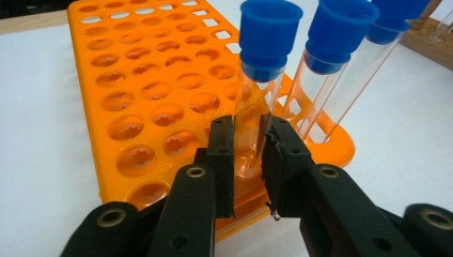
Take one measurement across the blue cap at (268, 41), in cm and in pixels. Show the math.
True size ≈ 1.2 cm
Opposite edges: (239, 40), (293, 42)
Size in pixels = sqrt((293 - 239)^2 + (42 - 40)^2) = 54 px
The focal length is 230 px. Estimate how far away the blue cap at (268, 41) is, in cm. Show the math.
Distance from the camera = focal length * true size / size in pixels = 230 * 1.2 / 54 = 5.1 cm
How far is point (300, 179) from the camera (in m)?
0.07
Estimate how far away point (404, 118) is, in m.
0.20
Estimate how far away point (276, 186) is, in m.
0.08
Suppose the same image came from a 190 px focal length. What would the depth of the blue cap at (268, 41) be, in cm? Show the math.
Distance from the camera = focal length * true size / size in pixels = 190 * 1.2 / 54 = 4.2 cm
